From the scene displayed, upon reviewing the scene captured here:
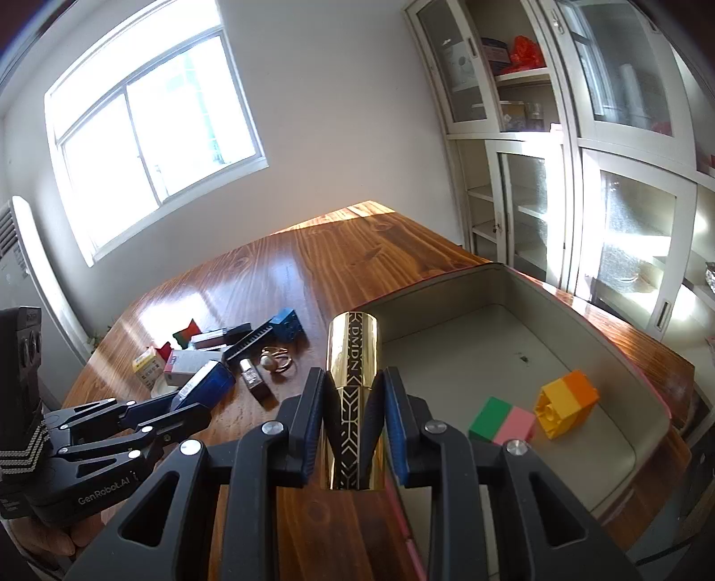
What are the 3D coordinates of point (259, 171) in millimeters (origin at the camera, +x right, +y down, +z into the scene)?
(-466, -668, 1202)

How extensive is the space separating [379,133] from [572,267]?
1.10 m

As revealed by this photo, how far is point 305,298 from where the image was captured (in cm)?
42.9

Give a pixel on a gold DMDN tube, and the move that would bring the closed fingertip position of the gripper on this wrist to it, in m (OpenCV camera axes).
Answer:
(353, 402), offset (-0.001, 0.001, -0.027)

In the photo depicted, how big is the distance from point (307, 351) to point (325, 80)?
1.38 m

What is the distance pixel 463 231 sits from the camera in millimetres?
1563

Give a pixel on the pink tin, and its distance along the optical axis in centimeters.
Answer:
(514, 358), 22.1 centimeters

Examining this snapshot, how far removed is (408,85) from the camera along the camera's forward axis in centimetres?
109.6

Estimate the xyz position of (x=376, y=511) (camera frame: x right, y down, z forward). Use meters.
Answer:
(0.016, 0.142, 0.151)

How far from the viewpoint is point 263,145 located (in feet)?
3.75

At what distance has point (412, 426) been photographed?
8.0 cm

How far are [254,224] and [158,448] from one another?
53.91 inches

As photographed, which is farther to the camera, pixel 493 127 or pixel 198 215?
pixel 198 215

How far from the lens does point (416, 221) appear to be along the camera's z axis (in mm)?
1494

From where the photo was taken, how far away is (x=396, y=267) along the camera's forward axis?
0.43 m

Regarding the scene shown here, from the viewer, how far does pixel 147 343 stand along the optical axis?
0.47 metres

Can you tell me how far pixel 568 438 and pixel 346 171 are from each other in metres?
1.41

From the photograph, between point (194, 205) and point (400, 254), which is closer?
point (400, 254)

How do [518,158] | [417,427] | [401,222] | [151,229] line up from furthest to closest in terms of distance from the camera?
[151,229] → [518,158] → [401,222] → [417,427]
